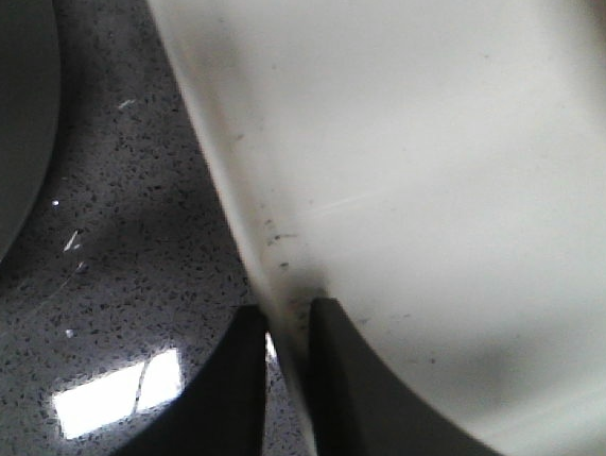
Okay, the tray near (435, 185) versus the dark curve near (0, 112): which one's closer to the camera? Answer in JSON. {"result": "tray"}
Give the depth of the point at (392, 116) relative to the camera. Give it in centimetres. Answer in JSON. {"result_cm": 12.0}
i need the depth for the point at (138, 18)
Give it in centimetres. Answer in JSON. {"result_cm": 23.3}
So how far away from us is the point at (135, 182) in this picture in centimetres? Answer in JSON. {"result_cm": 23.3}
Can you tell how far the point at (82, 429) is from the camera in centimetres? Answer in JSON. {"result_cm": 23.1}
